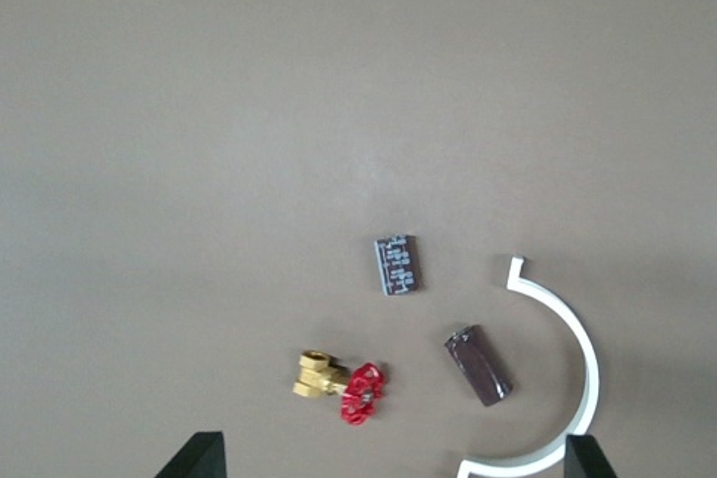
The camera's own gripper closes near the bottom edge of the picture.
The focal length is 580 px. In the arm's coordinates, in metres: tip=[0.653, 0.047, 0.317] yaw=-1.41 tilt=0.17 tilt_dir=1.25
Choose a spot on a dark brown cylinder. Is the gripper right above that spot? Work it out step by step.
Dark brown cylinder: pixel (478, 368)
Going straight down, the gripper lands at: (477, 318)
Offset right in the picture ≈ 0.002 m
Offset up in the picture ≈ -0.037 m
Picture right, in the arm's axes = (cos(yaw), sin(yaw)) = (cos(-1.41), sin(-1.41)) = (0.160, -0.987)
Picture up, in the arm's axes = (-sin(yaw), cos(yaw)) = (0.987, 0.160)
Move = offset right × picture right + offset up × picture up = 0.002 × (0.160, -0.987) + (-0.037) × (0.987, 0.160) = (-0.036, -0.008) m
Target = tip + move = (0.653, 0.047) + (-0.036, -0.008) = (0.617, 0.039) m
Length of the move = √((-0.036)² + (-0.008)²) = 0.037 m
Lined up (within 0.02 m)? 0.037 ≥ 0.02, so no
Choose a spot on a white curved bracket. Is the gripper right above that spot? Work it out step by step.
White curved bracket: pixel (593, 386)
Going straight down, the gripper lands at: (477, 318)
Offset right in the picture ≈ 0.092 m
Offset up in the picture ≈ -0.052 m
Picture right, in the arm's axes = (cos(yaw), sin(yaw)) = (cos(-1.41), sin(-1.41)) = (0.160, -0.987)
Picture up, in the arm's axes = (-sin(yaw), cos(yaw)) = (0.987, 0.160)
Move = offset right × picture right + offset up × picture up = 0.092 × (0.160, -0.987) + (-0.052) × (0.987, 0.160) = (-0.037, -0.099) m
Target = tip + move = (0.653, 0.047) + (-0.037, -0.099) = (0.616, -0.052) m
Length of the move = √((-0.037)² + (-0.099)²) = 0.106 m
Lined up (within 0.02 m)? 0.106 ≥ 0.02, so no
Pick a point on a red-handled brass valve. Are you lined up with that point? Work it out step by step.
Red-handled brass valve: pixel (339, 385)
Going straight down, the gripper lands at: (477, 318)
Offset right in the picture ≈ -0.115 m
Offset up in the picture ≈ -0.053 m
Picture right, in the arm's axes = (cos(yaw), sin(yaw)) = (cos(-1.41), sin(-1.41)) = (0.160, -0.987)
Picture up, in the arm's axes = (-sin(yaw), cos(yaw)) = (0.987, 0.160)
Move = offset right × picture right + offset up × picture up = -0.115 × (0.160, -0.987) + (-0.053) × (0.987, 0.160) = (-0.071, 0.105) m
Target = tip + move = (0.653, 0.047) + (-0.071, 0.105) = (0.582, 0.152) m
Length of the move = √((-0.071)² + 0.105²) = 0.127 m
Lined up (within 0.02 m)? 0.127 ≥ 0.02, so no
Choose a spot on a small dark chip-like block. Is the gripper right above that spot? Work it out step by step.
Small dark chip-like block: pixel (397, 264)
Going straight down, the gripper lands at: (477, 318)
Offset right in the picture ≈ -0.062 m
Offset up in the picture ≈ 0.047 m
Picture right, in the arm's axes = (cos(yaw), sin(yaw)) = (cos(-1.41), sin(-1.41)) = (0.160, -0.987)
Picture up, in the arm's axes = (-sin(yaw), cos(yaw)) = (0.987, 0.160)
Move = offset right × picture right + offset up × picture up = -0.062 × (0.160, -0.987) + 0.047 × (0.987, 0.160) = (0.036, 0.069) m
Target = tip + move = (0.653, 0.047) + (0.036, 0.069) = (0.689, 0.116) m
Length of the move = √(0.036² + 0.069²) = 0.078 m
Lined up (within 0.02 m)? 0.078 ≥ 0.02, so no
